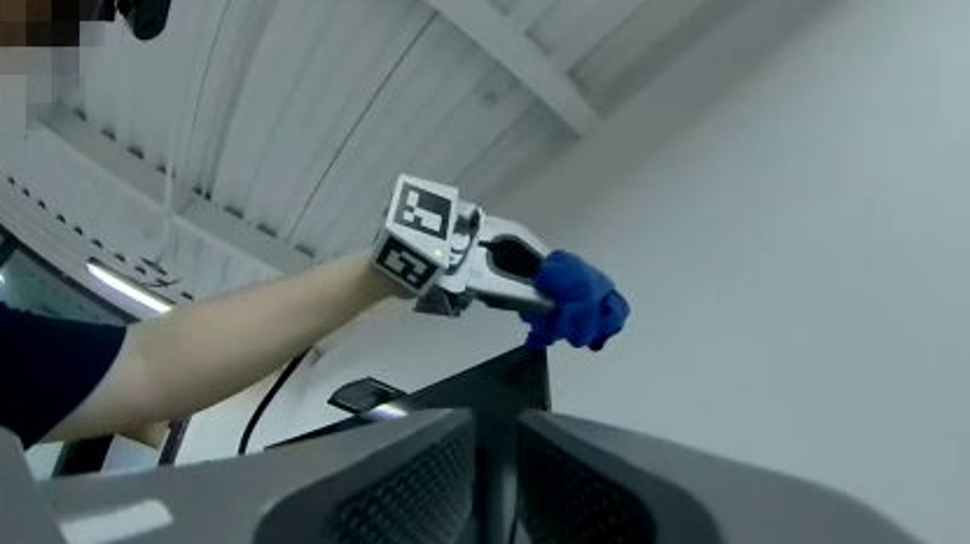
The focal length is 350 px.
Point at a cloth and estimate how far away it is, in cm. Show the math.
Location: (592, 311)
Edges: (572, 344), (589, 266)
Apparent size = sqrt((589 - 572)**2 + (344 - 266)**2) = 80 px
True size ~ 7.9 cm
Depth = focal length * true size / apparent size = 350 * 7.9 / 80 = 34.6 cm
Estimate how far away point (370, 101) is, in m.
1.41
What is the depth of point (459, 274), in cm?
33.2
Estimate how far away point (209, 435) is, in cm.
237.4
